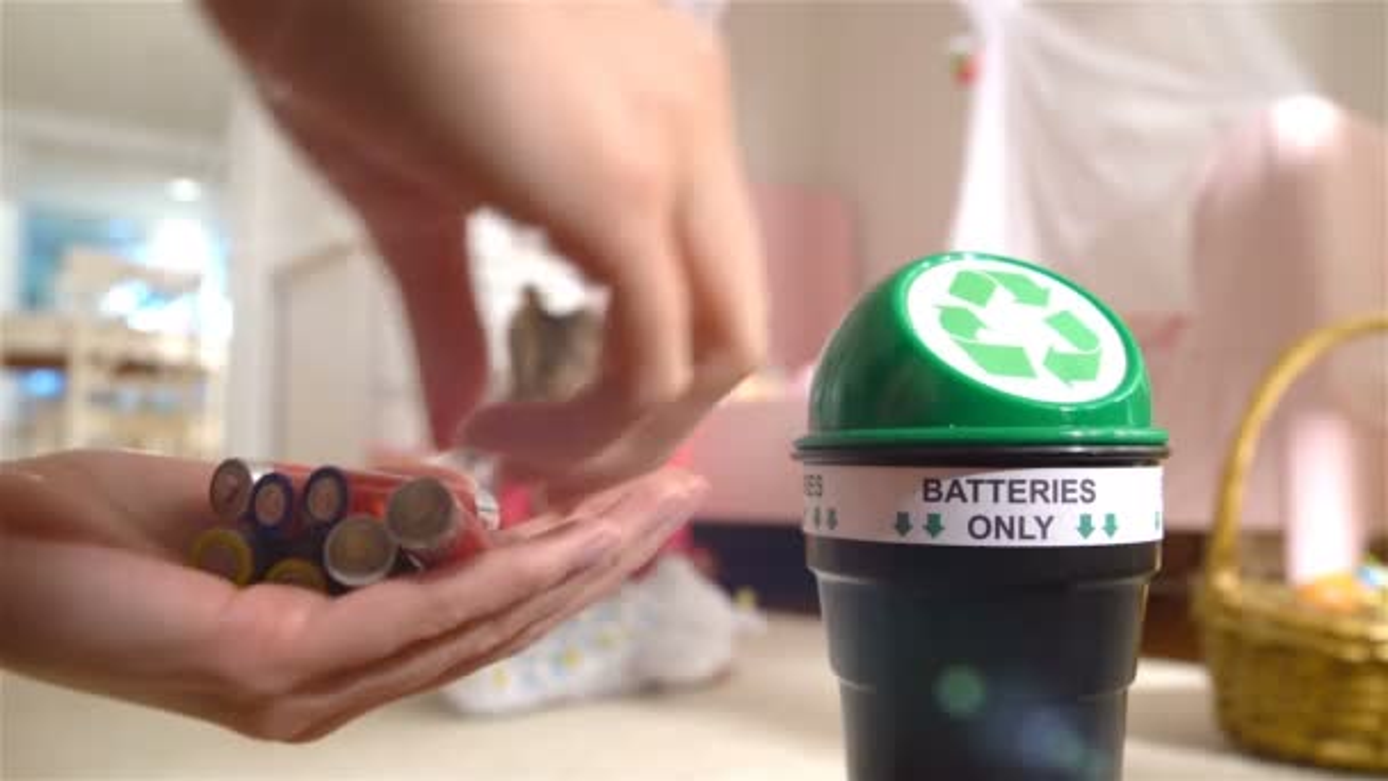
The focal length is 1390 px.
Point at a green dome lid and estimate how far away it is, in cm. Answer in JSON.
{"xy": [980, 361], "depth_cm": 34.7}
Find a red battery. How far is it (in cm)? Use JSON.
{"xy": [352, 494], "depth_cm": 32.3}
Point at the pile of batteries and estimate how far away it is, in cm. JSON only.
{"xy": [336, 524], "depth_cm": 32.0}
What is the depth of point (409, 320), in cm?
42.5
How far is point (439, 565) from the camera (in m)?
0.308
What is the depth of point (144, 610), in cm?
28.2
